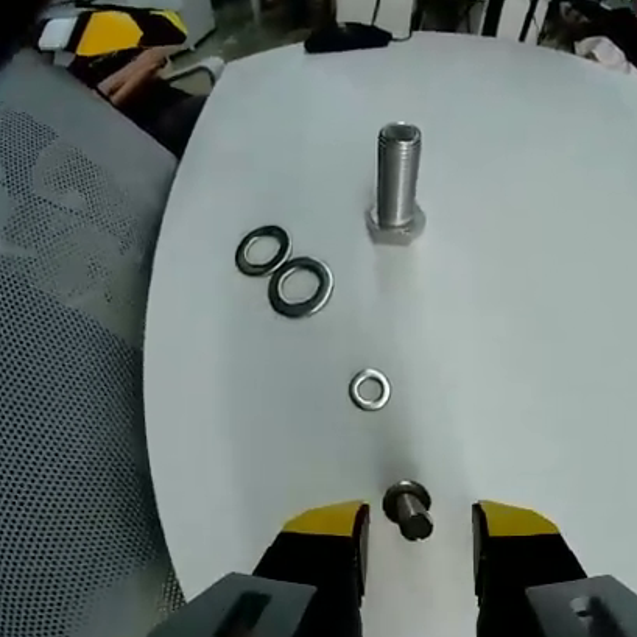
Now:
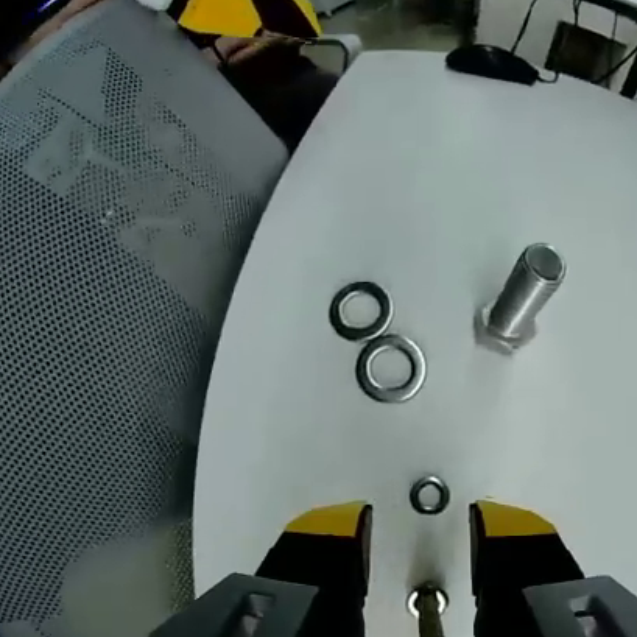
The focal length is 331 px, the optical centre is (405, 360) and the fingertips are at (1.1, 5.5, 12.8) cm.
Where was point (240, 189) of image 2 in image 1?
[139, 205]
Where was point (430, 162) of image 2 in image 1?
[302, 125]
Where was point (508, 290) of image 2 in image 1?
[382, 177]
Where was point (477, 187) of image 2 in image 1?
[347, 131]
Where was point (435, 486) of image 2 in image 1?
[372, 380]
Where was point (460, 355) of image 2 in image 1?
[360, 258]
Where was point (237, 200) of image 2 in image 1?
[138, 217]
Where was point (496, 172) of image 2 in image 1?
[362, 116]
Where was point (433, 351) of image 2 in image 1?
[336, 263]
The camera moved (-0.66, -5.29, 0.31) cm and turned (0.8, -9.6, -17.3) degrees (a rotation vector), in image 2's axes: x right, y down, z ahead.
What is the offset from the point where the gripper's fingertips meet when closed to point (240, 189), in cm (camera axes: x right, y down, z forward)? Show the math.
Same point in image 1: (139, 205)
Lens distortion: too large to triangulate
Depth ≈ 20.2 cm
Right of the camera ≈ -12.4 cm
Down from the camera ≈ -12.9 cm
Offset = (right, down, depth) − fingertips = (-12.4, -12.9, 20.2) − (1.1, 5.5, 12.8) = (-13.5, -18.4, 7.4) cm
If I closed now, would that point be between the fingertips? no
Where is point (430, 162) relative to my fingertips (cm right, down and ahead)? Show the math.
Same point in image 1: (302, 125)
Lens distortion: too large to triangulate
Depth ≈ 22.1 cm
Right of the camera ≈ 1.9 cm
Down from the camera ≈ -15.2 cm
Offset = (right, down, depth) − fingertips = (1.9, -15.2, 22.1) − (1.1, 5.5, 12.8) = (0.8, -20.7, 9.3) cm
If I closed now, would that point be between the fingertips? no
